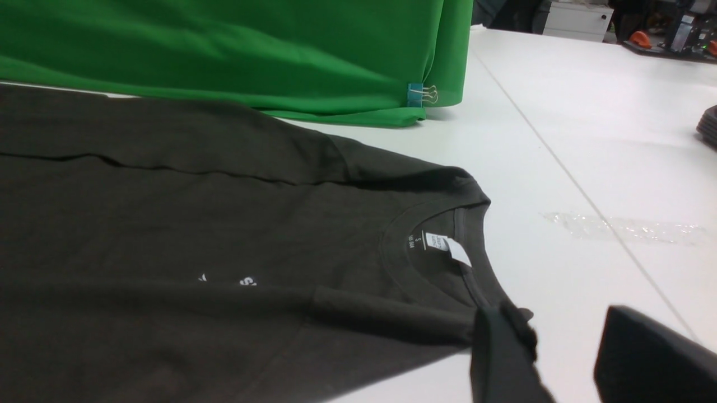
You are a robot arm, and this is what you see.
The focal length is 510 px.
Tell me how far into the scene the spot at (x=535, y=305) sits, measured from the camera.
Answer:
40.5 cm
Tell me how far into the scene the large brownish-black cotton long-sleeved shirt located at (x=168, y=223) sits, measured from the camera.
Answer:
43.6 cm
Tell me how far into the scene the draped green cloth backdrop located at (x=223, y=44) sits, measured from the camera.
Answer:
64.1 cm
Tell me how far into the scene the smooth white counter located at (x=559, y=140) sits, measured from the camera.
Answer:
71.8 cm
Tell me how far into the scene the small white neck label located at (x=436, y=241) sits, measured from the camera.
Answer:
45.8 cm
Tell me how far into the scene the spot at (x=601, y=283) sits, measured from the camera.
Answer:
44.0 cm
